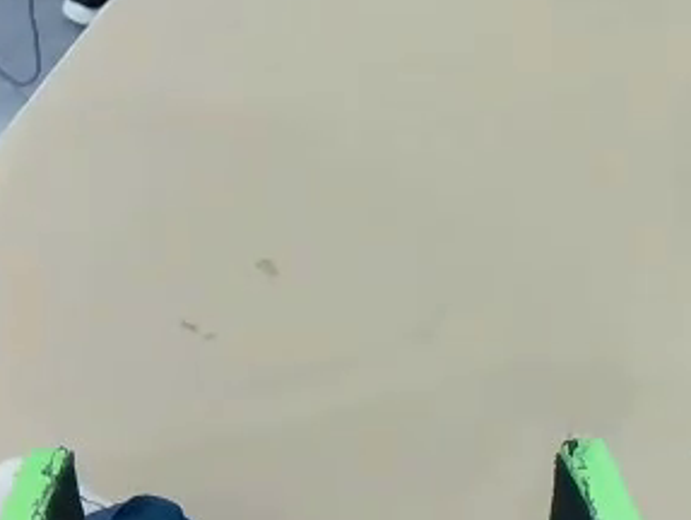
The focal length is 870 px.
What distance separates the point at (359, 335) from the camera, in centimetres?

51.9 centimeters

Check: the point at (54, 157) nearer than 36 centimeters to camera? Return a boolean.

false

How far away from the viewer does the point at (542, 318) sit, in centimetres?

53.1 centimeters

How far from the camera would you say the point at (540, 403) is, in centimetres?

51.9 centimeters

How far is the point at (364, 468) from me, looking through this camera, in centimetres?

50.2 centimeters

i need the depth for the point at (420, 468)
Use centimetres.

50.5 centimeters

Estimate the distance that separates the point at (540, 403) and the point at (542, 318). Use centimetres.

5.2 centimeters

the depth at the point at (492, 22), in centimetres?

57.4 centimeters

